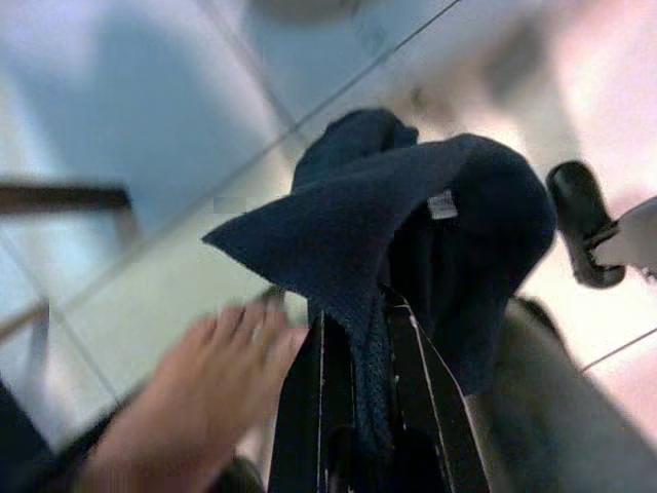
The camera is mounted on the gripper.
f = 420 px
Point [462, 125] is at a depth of 64.3 cm.
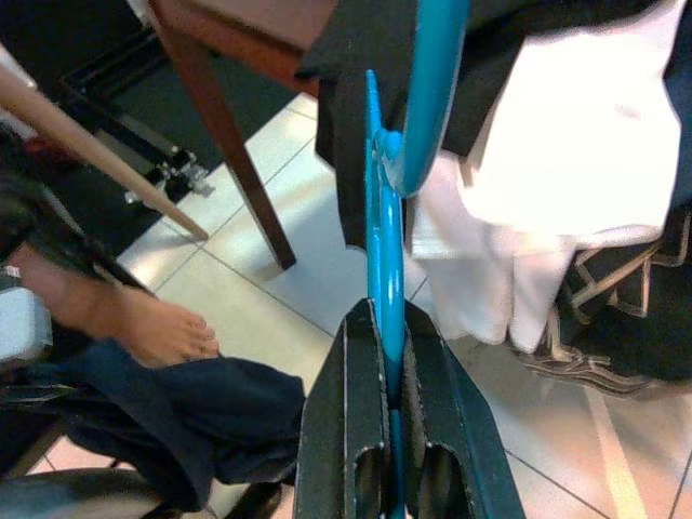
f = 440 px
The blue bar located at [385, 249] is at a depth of 9.1 cm.
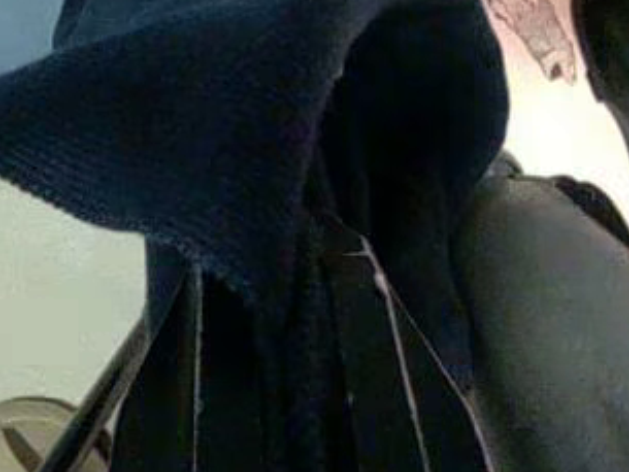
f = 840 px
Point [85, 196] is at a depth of 7.4 cm.
